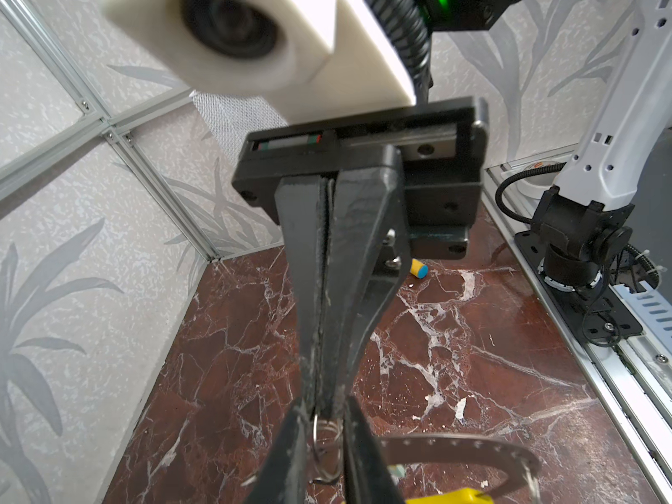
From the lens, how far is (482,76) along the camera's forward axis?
21.83 inches

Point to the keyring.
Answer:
(460,443)

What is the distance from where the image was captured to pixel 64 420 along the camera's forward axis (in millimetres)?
438

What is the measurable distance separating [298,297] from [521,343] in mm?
421

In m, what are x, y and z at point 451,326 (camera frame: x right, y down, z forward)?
(0.180, 0.110, 0.453)

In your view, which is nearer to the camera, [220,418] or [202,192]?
[220,418]

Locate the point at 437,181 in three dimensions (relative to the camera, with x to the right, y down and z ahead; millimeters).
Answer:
(39, -25, 110)

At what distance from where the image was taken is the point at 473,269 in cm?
50.9

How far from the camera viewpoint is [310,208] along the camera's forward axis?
103mm

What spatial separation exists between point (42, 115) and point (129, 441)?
570mm

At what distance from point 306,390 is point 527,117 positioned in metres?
0.723

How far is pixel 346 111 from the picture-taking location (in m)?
0.108

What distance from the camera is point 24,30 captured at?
475mm

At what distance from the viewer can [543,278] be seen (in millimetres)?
449

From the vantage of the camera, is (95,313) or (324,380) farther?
(95,313)

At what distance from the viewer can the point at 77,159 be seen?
53.4 centimetres

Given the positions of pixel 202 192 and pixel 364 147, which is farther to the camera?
pixel 202 192

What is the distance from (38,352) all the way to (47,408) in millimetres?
83

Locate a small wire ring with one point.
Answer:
(326, 440)
